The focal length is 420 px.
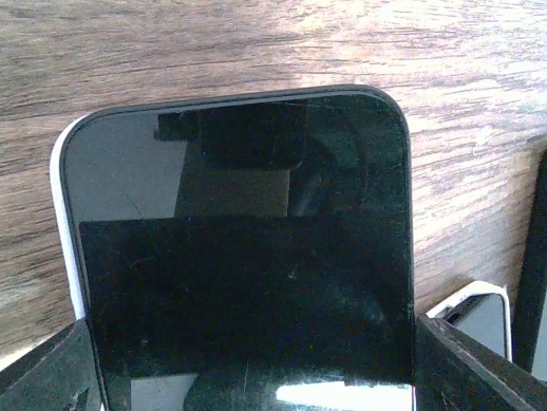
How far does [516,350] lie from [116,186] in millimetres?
232

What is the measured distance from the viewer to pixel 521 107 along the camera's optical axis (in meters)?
0.20

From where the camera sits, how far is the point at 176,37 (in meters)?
0.10

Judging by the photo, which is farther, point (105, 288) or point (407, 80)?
point (407, 80)

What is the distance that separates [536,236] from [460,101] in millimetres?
94

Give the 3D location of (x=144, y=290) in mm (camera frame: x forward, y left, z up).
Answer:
(89, 28, -18)

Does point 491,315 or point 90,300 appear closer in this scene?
point 90,300

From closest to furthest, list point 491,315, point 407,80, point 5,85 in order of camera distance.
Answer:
point 5,85
point 407,80
point 491,315

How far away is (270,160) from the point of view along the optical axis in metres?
0.09

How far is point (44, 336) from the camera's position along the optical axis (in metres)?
0.10

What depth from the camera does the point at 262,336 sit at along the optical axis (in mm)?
94

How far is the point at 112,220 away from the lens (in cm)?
8.8

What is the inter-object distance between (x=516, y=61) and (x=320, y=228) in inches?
6.09

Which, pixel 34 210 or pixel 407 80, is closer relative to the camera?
pixel 34 210

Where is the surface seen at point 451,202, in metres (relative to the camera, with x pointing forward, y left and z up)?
(0.180, -0.076, 0.001)

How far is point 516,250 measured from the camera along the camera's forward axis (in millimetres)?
218

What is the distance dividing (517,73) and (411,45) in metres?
0.07

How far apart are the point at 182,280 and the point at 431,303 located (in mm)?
133

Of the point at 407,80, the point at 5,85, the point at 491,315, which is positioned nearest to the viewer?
the point at 5,85

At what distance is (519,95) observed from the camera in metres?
0.19

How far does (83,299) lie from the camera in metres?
0.09

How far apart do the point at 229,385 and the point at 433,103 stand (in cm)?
12.7

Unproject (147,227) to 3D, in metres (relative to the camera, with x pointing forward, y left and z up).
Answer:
(0.088, 0.027, -0.005)
